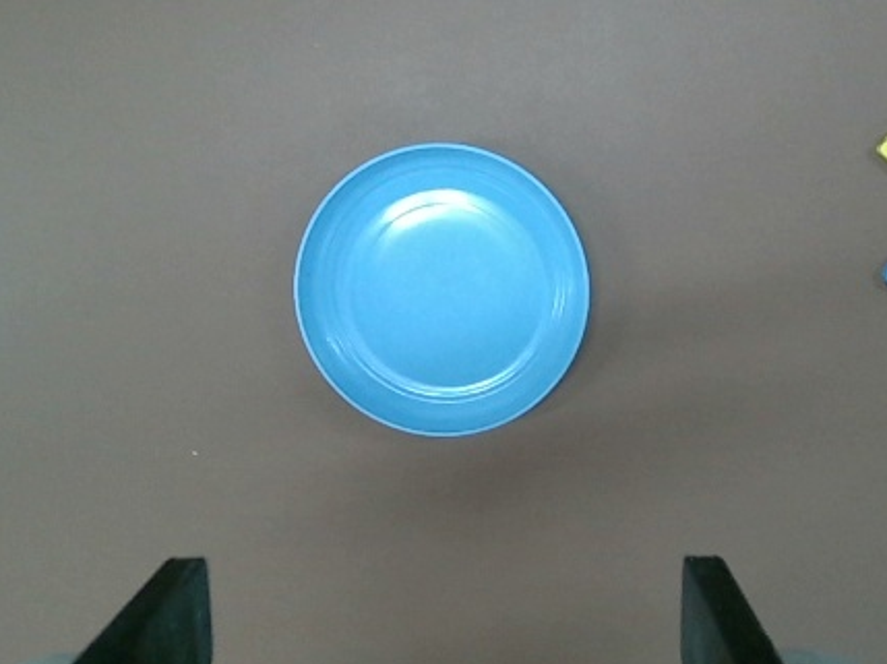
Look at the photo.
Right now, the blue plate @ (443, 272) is 0.39 meters from the gripper tips.
